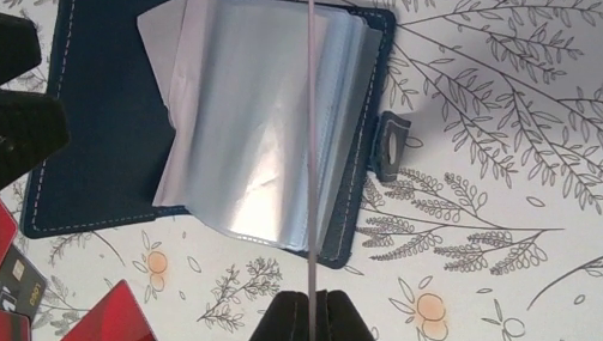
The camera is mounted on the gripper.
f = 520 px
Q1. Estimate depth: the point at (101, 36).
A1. 175 mm

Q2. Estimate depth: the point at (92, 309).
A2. 289 mm

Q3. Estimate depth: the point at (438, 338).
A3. 193 mm

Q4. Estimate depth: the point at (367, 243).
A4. 205 mm

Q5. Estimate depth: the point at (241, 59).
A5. 212 mm

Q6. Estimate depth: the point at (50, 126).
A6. 138 mm

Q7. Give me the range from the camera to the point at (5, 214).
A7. 324 mm

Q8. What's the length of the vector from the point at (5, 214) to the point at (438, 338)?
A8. 272 mm

